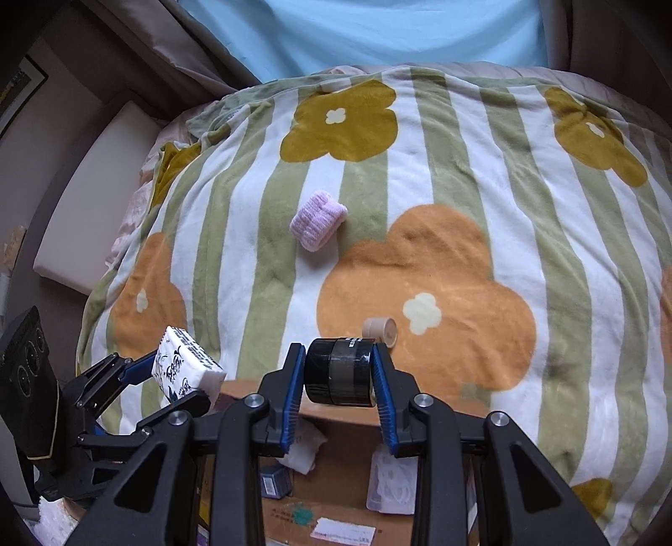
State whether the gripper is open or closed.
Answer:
The gripper is closed around an object, with its jaws held apart by it.
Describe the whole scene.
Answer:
A black gripper with blue pads is in front of a bed covered with a green and white striped, flower-patterned blanket. A small pink fuzzy item and a small beige roll lie on the blanket, and a cardboard box with several items in it sits at the bottom. A white item with black markings is at the left, and a light blue sheet of material is at the top.
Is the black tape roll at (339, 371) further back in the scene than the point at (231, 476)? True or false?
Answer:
True
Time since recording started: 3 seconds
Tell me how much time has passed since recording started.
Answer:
3 seconds
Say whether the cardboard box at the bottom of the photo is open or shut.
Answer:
The cardboard box is open.
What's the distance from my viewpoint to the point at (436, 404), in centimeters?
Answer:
It's roughly 7.3cm from the lens.
